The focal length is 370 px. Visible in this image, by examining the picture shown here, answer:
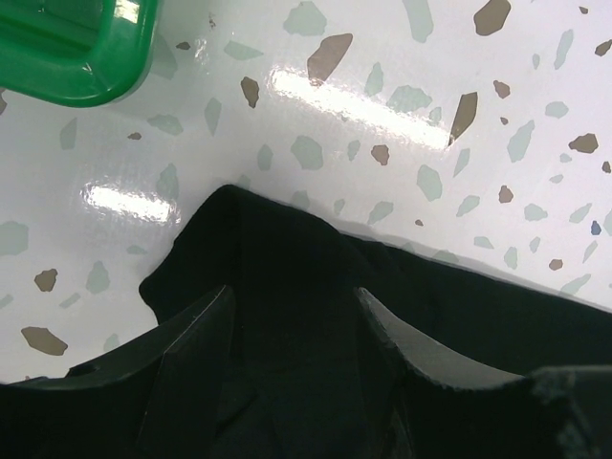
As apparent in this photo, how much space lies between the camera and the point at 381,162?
18.2 cm

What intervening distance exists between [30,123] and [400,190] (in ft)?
0.538

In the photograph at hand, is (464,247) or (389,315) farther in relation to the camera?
(464,247)

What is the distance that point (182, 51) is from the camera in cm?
14.9

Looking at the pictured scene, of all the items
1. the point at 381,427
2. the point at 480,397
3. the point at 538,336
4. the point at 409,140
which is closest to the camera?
the point at 480,397

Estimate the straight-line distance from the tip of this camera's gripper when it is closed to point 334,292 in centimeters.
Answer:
4.4

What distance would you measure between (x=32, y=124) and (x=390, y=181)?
0.514ft

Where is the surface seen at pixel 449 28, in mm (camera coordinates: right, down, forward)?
(62, -93, 167)

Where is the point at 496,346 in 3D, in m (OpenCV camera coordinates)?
(0.114, 0.071, 0.229)

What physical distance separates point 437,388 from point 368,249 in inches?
5.50

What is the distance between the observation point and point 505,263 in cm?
22.0

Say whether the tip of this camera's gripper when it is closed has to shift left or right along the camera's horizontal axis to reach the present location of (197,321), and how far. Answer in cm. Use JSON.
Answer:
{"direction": "left", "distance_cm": 2.4}

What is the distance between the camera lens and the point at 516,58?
0.178 meters

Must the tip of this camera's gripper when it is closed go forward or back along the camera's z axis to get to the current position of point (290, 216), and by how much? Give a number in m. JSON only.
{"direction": "forward", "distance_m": 0.029}

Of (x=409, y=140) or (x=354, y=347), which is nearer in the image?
(x=409, y=140)

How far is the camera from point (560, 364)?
0.809 ft

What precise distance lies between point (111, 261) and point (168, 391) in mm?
114

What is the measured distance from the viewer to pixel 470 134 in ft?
0.614

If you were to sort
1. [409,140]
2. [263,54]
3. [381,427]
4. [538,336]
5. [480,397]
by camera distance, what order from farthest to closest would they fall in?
[538,336] > [409,140] > [263,54] > [381,427] > [480,397]

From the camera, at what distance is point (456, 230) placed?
0.205 meters

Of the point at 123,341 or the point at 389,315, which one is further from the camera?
the point at 123,341

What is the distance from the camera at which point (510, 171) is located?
199mm

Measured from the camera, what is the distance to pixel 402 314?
0.202 metres

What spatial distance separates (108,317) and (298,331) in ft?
0.308

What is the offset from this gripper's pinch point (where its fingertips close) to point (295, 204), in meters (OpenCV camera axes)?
(0.000, -0.038, 0.032)

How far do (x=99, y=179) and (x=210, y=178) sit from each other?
0.152 ft

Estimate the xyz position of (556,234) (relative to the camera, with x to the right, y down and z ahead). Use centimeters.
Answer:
(14.6, 0.1, 22.1)
